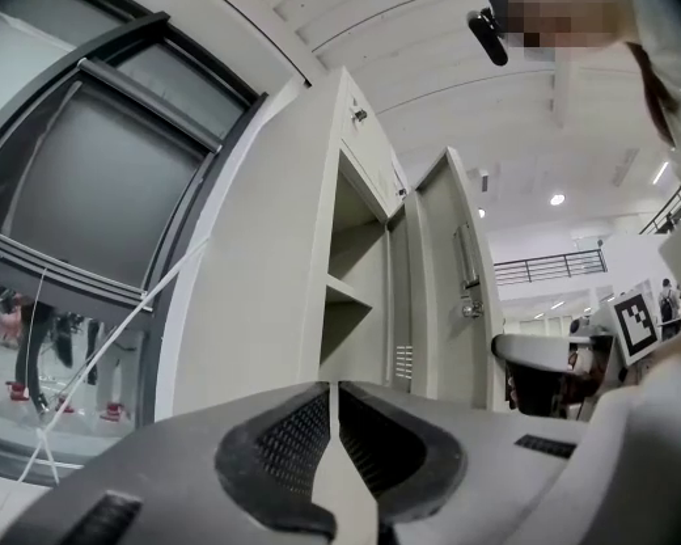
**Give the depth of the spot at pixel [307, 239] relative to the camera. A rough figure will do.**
The estimated depth of the spot at pixel [307, 239] from the camera is 23 centimetres.

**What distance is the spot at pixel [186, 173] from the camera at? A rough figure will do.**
From where the picture was taken, the spot at pixel [186, 173] is about 79 centimetres away.

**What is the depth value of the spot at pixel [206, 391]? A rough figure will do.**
The spot at pixel [206, 391] lies at roughly 26 centimetres from the camera.

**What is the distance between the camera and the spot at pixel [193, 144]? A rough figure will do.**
The spot at pixel [193, 144] appears at a camera distance of 74 centimetres.

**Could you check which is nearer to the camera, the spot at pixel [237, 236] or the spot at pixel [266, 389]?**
Of the spot at pixel [237, 236] and the spot at pixel [266, 389], the one in front from the camera's view is the spot at pixel [266, 389].

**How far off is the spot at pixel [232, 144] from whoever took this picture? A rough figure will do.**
The distance between the lens and the spot at pixel [232, 144] is 87 centimetres.

